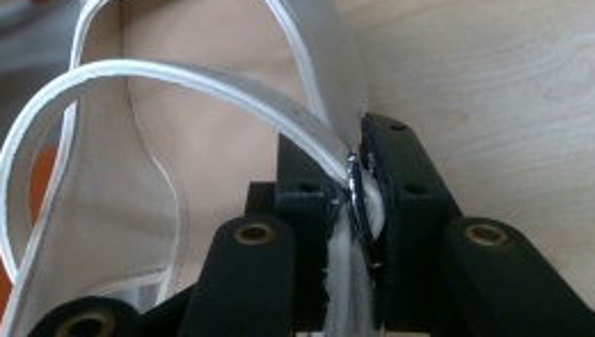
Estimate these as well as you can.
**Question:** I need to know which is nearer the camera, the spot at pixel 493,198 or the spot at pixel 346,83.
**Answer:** The spot at pixel 346,83

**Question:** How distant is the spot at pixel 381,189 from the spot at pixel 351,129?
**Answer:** 5.1 cm

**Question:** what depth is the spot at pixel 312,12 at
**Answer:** 14.8 cm

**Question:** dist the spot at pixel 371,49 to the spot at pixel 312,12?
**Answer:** 7.4 cm

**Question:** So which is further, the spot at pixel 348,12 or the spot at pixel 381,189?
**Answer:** The spot at pixel 348,12

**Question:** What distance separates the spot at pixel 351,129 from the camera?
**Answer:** 13.9 cm

